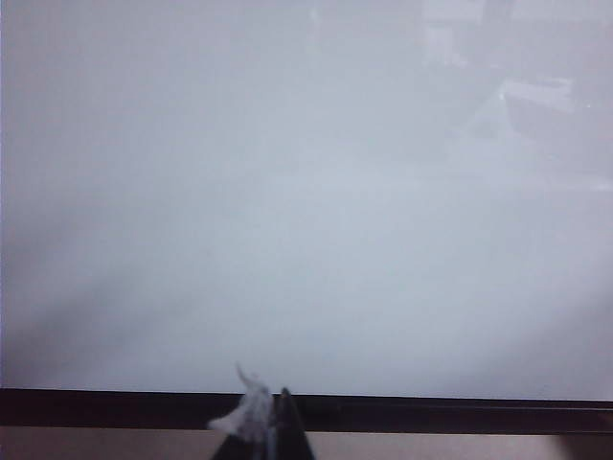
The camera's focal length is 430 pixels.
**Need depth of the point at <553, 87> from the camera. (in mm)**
Around 304 millimeters

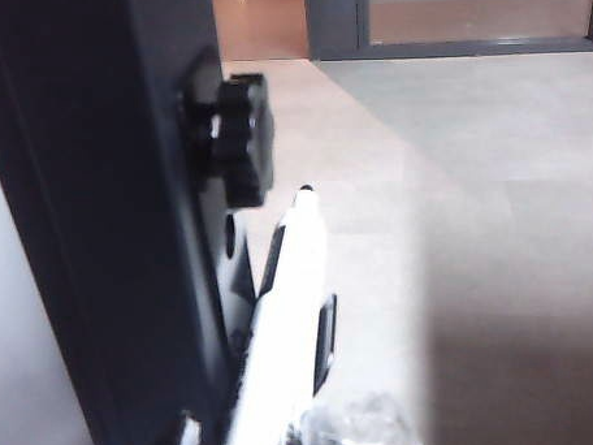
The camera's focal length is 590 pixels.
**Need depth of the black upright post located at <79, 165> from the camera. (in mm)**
Around 93 millimeters

